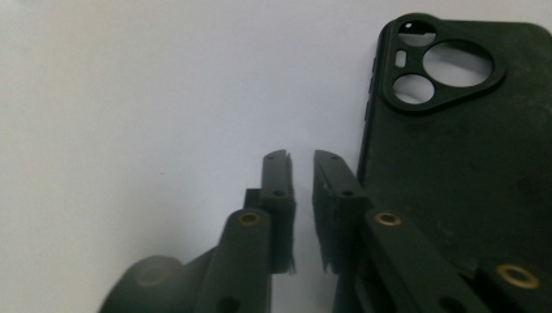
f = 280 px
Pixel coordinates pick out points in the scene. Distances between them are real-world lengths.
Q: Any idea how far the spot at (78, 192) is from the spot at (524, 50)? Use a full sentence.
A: In the real scene, the spot at (78, 192) and the spot at (524, 50) are separated by 22.5 centimeters, point to point.
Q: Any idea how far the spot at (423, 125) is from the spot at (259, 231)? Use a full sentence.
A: In the real scene, the spot at (423, 125) and the spot at (259, 231) are separated by 7.0 centimeters, point to point.
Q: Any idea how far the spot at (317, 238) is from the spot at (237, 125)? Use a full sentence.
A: In the real scene, the spot at (317, 238) and the spot at (237, 125) are separated by 7.1 centimeters, point to point.
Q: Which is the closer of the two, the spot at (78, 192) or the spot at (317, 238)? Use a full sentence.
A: Between the spot at (78, 192) and the spot at (317, 238), the one closer to the camera is the spot at (317, 238).
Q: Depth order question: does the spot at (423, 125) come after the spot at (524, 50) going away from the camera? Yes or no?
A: No.
